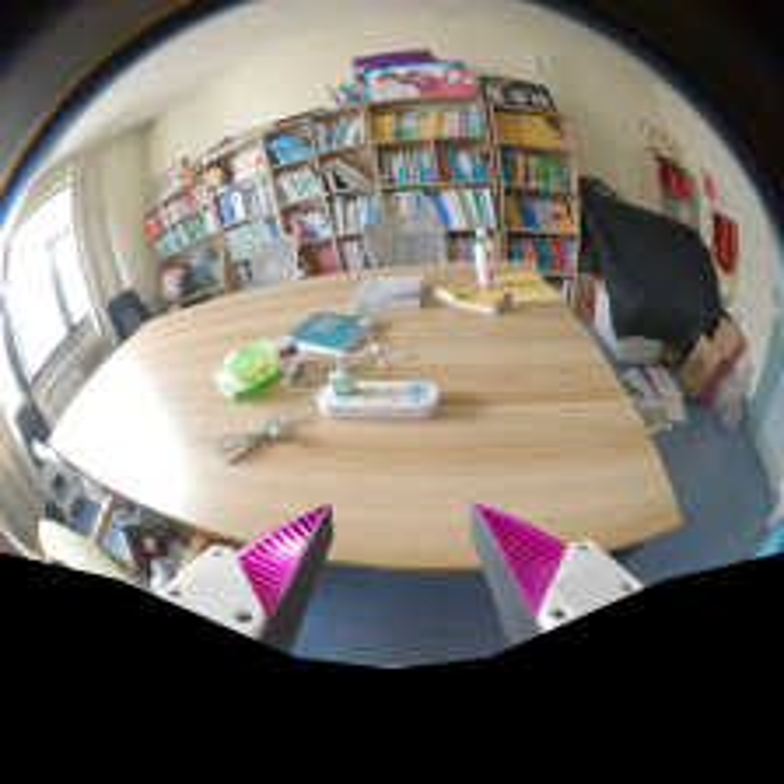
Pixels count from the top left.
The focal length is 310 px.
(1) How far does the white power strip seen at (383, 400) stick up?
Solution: Its top is 3.3 centimetres up.
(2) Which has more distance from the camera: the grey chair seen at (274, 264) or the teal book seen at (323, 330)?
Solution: The grey chair is further.
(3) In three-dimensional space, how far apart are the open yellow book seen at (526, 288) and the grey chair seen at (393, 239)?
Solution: Straight line: 99.4 centimetres.
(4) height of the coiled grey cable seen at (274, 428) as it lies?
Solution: It stands 2.4 centimetres high.
